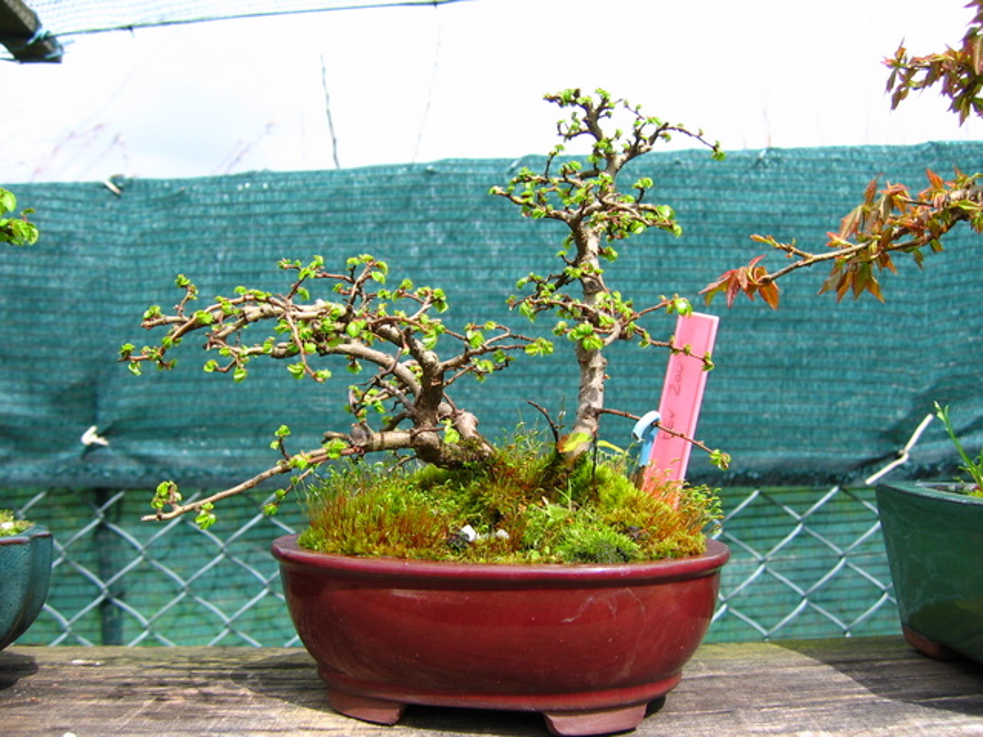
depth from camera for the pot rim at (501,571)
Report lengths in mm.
568 mm
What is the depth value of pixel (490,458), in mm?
645 mm
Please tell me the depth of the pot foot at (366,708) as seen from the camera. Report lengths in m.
0.601 m
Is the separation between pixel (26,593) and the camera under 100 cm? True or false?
true
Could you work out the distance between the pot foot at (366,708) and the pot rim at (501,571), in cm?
9.6 cm
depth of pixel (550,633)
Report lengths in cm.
57.0 cm
